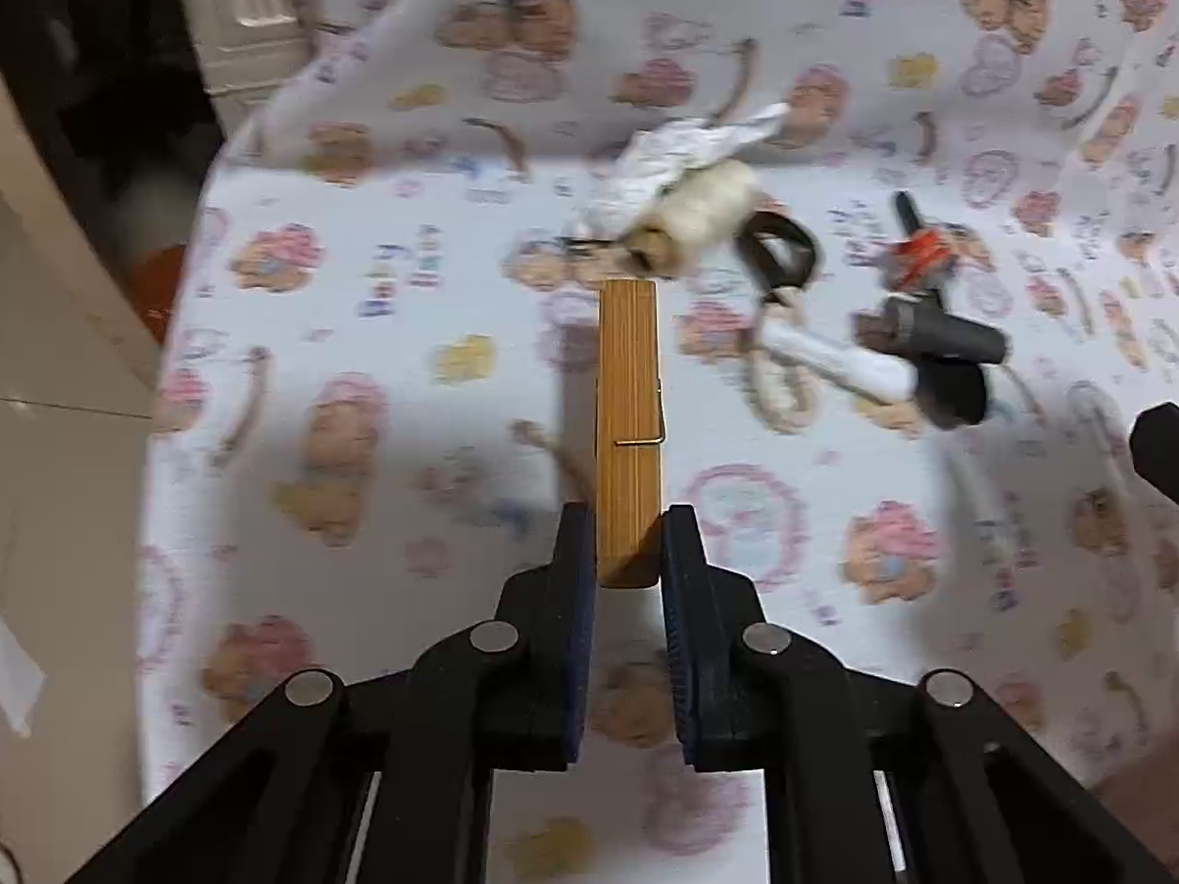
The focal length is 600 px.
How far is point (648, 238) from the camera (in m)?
0.181
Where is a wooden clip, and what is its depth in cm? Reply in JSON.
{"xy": [631, 430], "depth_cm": 12.8}
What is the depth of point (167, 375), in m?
0.149
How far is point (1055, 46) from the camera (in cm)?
15.8
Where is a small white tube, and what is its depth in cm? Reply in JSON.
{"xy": [881, 377], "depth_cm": 17.2}
